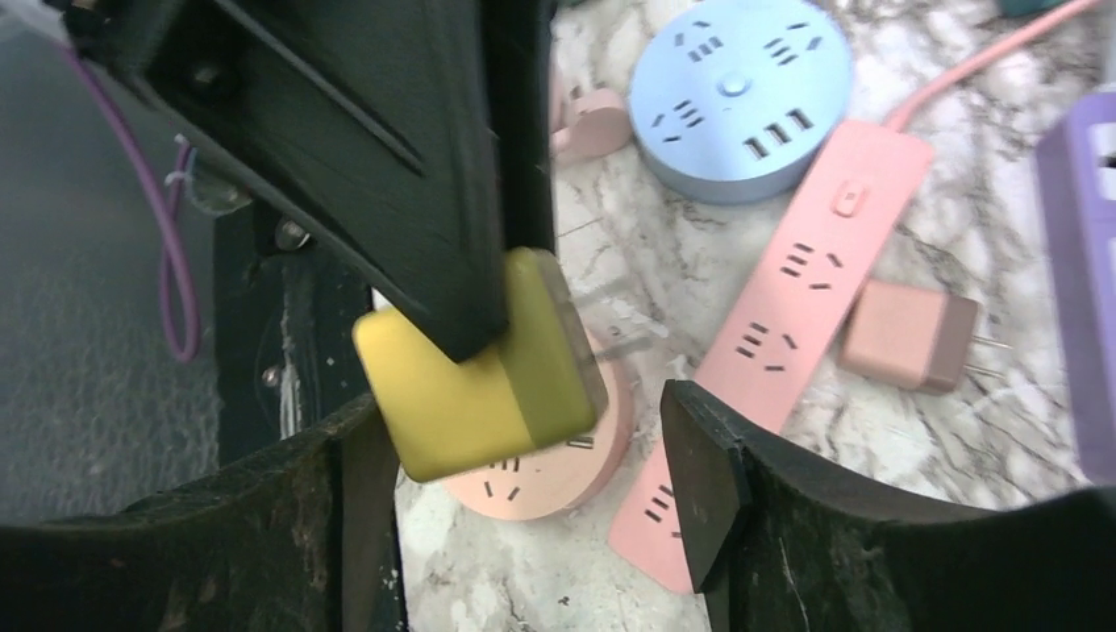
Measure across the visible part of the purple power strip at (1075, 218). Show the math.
Real size ≈ 13.5 cm
Opposite edges: (1075, 104), (1075, 431)
Apparent size = 431 - 104 = 327 px
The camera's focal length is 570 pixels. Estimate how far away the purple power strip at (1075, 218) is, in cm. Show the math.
Distance = focal length · real size / apparent size = 570 · 13.5 / 327 = 23.5 cm
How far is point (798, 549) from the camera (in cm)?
6.9
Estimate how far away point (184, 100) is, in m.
0.101
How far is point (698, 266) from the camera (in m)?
0.301
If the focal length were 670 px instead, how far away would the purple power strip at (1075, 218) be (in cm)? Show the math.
Distance = focal length · real size / apparent size = 670 · 13.5 / 327 = 27.7 cm
